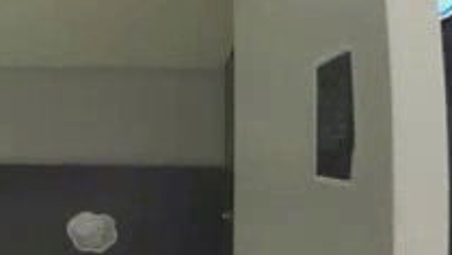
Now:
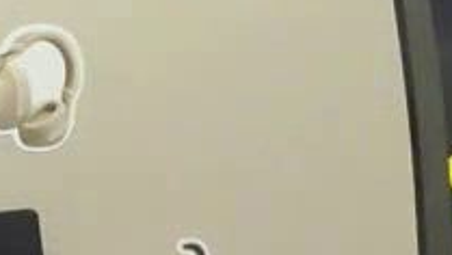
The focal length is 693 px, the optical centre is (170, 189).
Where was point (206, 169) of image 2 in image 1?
moved
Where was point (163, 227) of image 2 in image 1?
moved
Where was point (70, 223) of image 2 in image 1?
moved
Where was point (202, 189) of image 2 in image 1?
moved
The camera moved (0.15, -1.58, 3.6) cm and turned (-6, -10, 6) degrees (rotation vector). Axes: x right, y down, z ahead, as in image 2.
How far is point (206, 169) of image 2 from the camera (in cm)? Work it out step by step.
Match in image 1: it moved, so can't triangulate
Estimated depth ≈ 33.8 cm
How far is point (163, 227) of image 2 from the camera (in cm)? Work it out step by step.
Match in image 1: it moved, so can't triangulate
Estimated depth ≈ 33.5 cm
